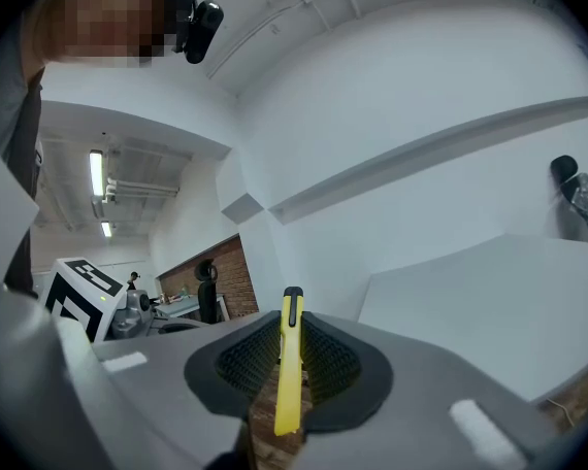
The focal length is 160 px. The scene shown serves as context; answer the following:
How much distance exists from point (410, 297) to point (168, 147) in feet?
10.556

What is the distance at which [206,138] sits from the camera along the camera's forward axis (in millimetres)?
1088

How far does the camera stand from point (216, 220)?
1794mm

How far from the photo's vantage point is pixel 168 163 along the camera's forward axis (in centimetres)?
215.7

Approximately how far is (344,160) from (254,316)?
1.058m

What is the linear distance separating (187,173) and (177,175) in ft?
1.583

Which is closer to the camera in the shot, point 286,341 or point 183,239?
point 286,341

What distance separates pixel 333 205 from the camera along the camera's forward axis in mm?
1133

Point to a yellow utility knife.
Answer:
[290, 365]

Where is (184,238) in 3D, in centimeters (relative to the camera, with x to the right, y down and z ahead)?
(-189.9, 6.1, 238.4)

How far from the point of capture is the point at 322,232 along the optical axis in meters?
1.192

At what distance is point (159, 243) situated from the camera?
344.6 cm

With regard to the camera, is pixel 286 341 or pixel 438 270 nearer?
pixel 286 341

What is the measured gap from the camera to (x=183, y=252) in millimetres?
2445

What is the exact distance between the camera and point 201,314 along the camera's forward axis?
91.1cm

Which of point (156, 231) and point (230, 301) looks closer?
point (230, 301)

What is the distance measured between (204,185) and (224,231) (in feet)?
2.672

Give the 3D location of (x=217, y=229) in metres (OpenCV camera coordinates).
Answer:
(-0.935, -0.069, 1.790)
